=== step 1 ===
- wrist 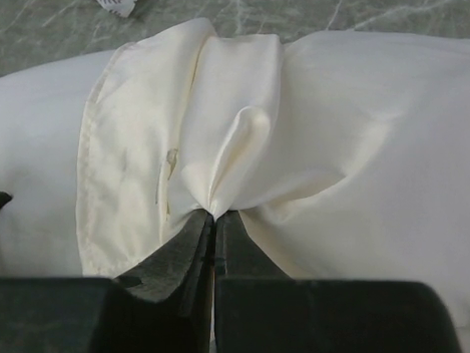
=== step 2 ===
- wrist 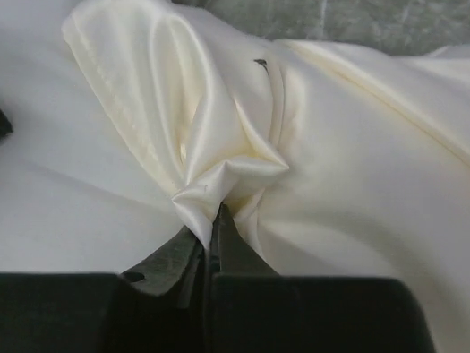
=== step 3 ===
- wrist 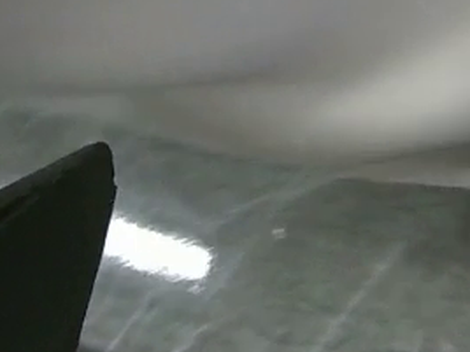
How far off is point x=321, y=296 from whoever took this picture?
0.308 meters

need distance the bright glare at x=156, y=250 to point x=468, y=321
0.140 meters

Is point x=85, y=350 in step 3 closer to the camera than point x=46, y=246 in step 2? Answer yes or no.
no

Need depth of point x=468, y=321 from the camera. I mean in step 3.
0.296 meters

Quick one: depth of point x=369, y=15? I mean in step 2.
0.282 meters

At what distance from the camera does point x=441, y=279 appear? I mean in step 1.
0.180 meters

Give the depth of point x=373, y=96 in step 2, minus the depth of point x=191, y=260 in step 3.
-0.124 meters

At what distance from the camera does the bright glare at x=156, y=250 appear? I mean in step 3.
0.321 meters

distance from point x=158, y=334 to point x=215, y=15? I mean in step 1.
0.524 meters

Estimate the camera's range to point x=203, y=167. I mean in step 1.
0.147 meters

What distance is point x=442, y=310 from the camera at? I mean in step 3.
0.298 meters

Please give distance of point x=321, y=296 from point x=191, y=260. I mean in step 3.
0.060 meters

